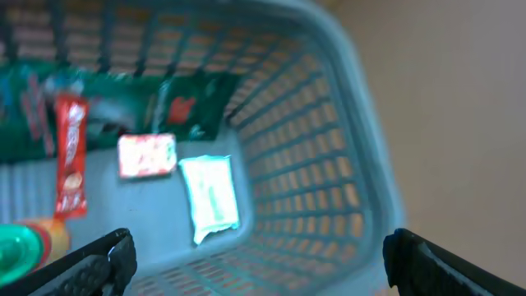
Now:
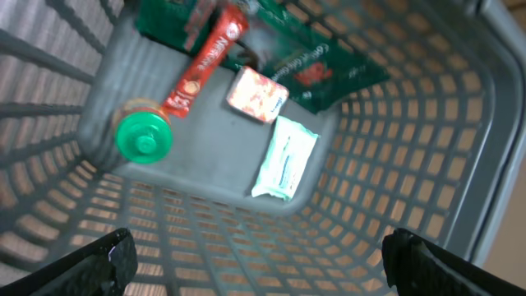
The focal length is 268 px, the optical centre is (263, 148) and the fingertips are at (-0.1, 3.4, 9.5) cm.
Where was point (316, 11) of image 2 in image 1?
[136, 61]
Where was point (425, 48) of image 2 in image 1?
[237, 39]
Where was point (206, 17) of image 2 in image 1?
[44, 116]
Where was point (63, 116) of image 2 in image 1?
out of view
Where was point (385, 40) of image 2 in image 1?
[205, 51]
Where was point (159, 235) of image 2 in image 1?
out of view
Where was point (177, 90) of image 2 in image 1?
[61, 191]
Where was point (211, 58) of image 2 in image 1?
[73, 147]
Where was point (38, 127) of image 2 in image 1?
out of view
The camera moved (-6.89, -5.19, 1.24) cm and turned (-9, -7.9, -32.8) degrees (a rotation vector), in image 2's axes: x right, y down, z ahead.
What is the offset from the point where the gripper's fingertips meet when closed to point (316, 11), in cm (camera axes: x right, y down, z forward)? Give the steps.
Match in image 1: (136, 61)
Lens distortion: small
Corrected for the turn = (136, 61) rotated by (9, 7.9, 32.8) degrees = (249, -30)
Parallax in x = 249 - 316 = -67 px
Pixels from centre = 249 - 263 = -14 px
Depth = (focal length * move right - pixels from centre * move ahead) / parallax = (268 * (-6.89) - (-14) * 1.24) / (-67) = (-1846.52 - (-17.36)) / (-67) = -1829.16 / (-67) = 27.3 cm
Right of the camera = (x - centre x) * depth / focal length = (316 - 263) * 27.3 / 268 = 5.4 cm
Down from the camera = (y - centre y) * depth / focal length = (11 - 148) * 27.3 / 268 = -14.0 cm
From the fingertips = (right, down, depth) - fingertips = (5.4, -14.0, 27.3) - (-0.1, 3.4, 9.5) = (5.5, -17.4, 17.8) cm
Between the fingers? no
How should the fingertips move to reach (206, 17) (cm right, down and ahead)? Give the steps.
Match in image 1: (44, 116)
Lens distortion: small
Corrected for the turn = (44, 116) rotated by (9, 7.9, 32.8) degrees = (147, -23)
Parallax in x = 147 - 206 = -59 px
Pixels from centre = 147 - 263 = -116 px
Depth = (focal length * move right - pixels from centre * move ahead) / parallax = (268 * (-6.89) - (-116) * 1.24) / (-59) = (-1846.52 - (-143.84)) / (-59) = -1702.68 / (-59) = 28.9 cm
Right of the camera ≈ -6.3 cm
Down from the camera ≈ -14.3 cm
From the fingertips = (right, down, depth) - fingertips = (-6.3, -14.3, 28.9) - (-0.1, 3.4, 9.5) = (-6.2, -17.7, 19.4) cm
Between the fingers? no
